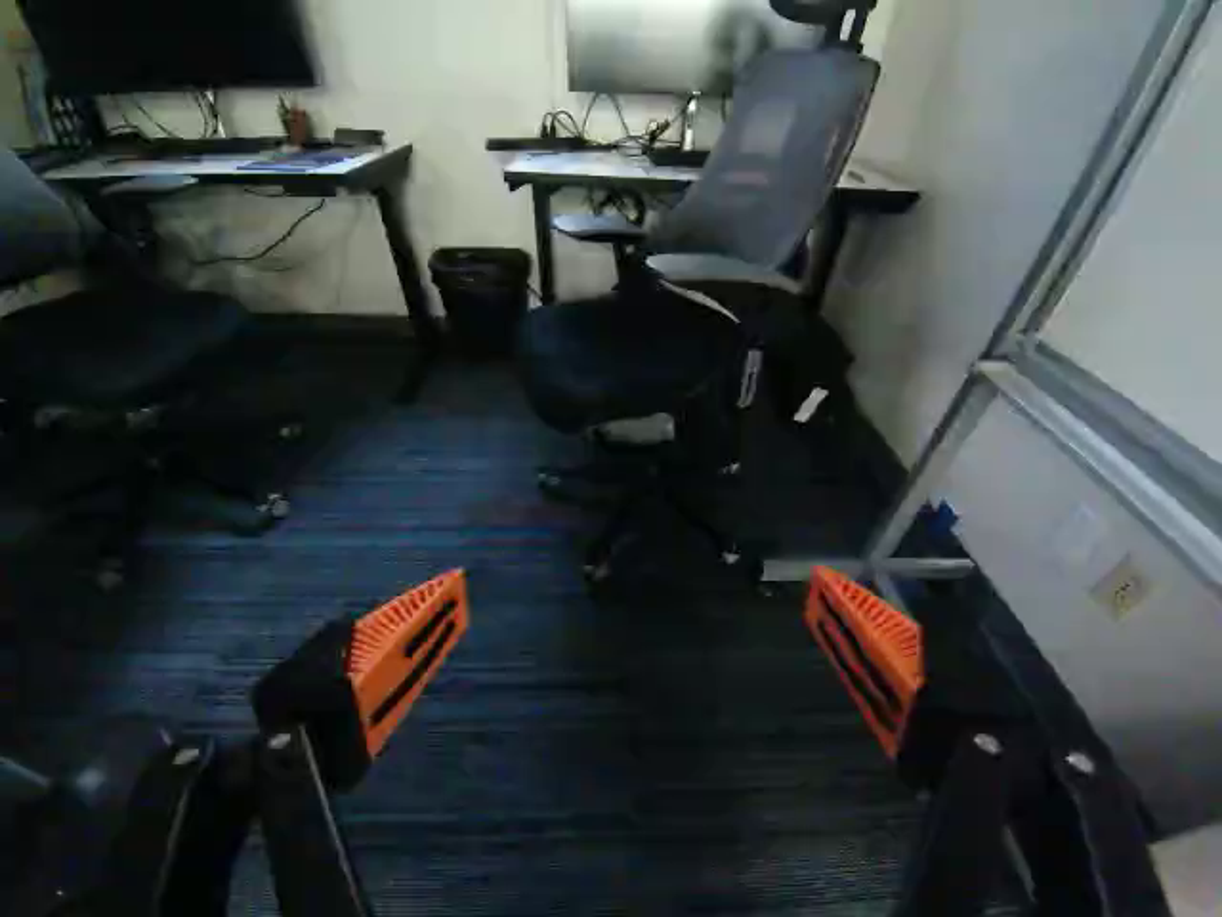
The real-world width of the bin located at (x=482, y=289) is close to 1.1 feet.
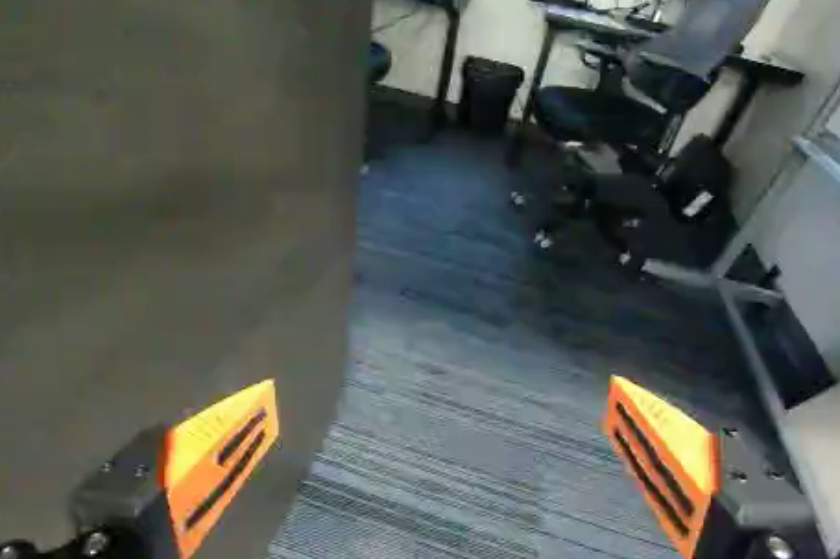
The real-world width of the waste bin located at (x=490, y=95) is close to 1.1 feet.
